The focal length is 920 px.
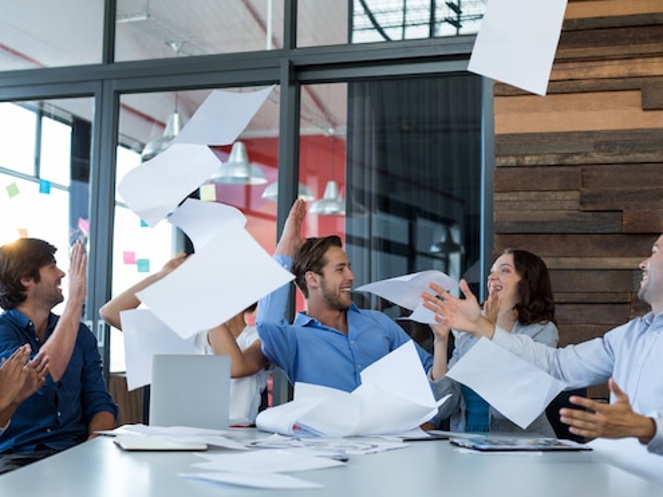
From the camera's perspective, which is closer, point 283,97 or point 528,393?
point 528,393

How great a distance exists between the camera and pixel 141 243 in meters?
4.40

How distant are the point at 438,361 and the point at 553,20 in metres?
1.23

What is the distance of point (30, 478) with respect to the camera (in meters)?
1.43

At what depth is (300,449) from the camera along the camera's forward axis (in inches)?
72.8

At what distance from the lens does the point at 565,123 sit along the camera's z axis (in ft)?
12.1

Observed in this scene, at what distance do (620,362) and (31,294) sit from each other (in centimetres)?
182

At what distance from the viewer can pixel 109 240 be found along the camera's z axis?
4.34m

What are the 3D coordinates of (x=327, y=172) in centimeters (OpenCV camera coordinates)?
(-2, -34, 415)

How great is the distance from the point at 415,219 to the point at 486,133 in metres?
0.47

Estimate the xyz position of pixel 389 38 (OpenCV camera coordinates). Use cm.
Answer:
(25, -92, 403)

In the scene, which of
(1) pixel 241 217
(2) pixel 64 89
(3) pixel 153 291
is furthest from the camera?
(2) pixel 64 89

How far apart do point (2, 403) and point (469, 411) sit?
136 cm

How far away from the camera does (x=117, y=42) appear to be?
442 cm

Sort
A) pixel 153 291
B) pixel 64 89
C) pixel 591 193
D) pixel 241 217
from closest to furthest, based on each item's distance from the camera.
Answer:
pixel 153 291 → pixel 241 217 → pixel 591 193 → pixel 64 89

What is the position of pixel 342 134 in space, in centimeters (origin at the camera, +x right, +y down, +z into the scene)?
(5, -51, 411)

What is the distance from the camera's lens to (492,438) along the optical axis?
7.19 feet

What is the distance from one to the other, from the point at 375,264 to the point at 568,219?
0.86 meters

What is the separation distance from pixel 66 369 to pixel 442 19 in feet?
7.17

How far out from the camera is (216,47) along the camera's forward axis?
4.28 m

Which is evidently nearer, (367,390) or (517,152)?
(367,390)

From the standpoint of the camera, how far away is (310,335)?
297cm
